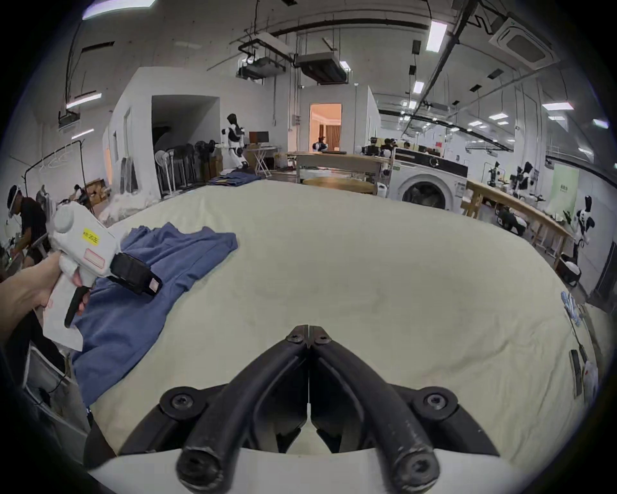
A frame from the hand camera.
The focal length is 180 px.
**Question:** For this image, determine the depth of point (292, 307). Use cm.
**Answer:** about 24.8 cm

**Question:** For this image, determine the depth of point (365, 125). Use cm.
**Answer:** about 479.1 cm

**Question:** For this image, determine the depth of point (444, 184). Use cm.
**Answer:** about 100.8 cm

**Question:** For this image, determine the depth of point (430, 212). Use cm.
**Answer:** about 70.8 cm

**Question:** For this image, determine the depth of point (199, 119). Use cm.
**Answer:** about 372.5 cm

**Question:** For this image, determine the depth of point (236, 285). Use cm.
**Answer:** about 27.9 cm

